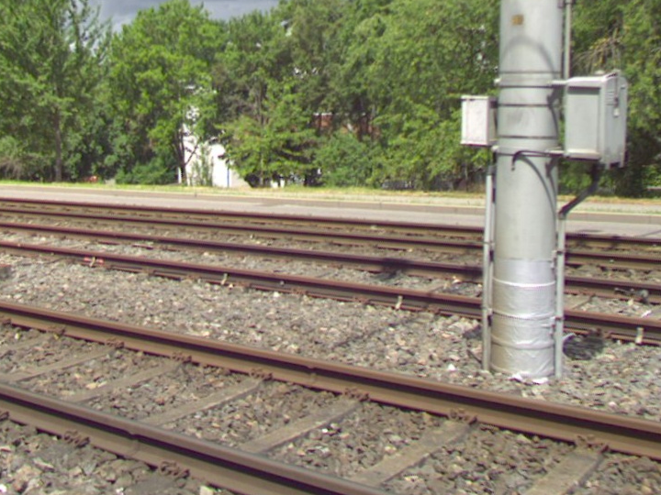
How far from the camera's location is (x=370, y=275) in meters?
9.70

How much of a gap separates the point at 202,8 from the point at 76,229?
64.0 metres

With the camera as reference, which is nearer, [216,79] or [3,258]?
[3,258]

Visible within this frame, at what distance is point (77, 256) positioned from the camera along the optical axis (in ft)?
33.4

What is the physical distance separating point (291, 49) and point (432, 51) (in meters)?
32.6

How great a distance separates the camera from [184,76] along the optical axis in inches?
2765

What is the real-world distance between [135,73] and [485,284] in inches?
2699

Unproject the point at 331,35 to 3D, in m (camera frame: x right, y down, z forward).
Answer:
(0.10, -13.90, 61.47)

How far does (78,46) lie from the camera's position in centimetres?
3639

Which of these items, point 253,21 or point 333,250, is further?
point 253,21

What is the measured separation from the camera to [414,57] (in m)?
26.6

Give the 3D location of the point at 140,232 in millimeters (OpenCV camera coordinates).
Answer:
(-2805, -201, 13391)

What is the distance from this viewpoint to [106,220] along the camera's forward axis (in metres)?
14.4

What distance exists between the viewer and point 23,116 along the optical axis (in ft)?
139

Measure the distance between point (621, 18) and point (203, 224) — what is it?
1293cm

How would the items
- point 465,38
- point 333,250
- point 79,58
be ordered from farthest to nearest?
point 79,58 > point 465,38 > point 333,250

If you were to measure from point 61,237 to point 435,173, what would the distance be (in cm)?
1467

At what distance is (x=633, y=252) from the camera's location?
11379 millimetres

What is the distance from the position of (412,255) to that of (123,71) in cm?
6446

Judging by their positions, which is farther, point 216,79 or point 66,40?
point 216,79

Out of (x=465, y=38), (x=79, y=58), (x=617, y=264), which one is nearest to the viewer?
(x=617, y=264)

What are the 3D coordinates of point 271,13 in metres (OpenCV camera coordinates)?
(-4.28, -16.65, 66.12)

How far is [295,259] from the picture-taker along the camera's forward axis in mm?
10252
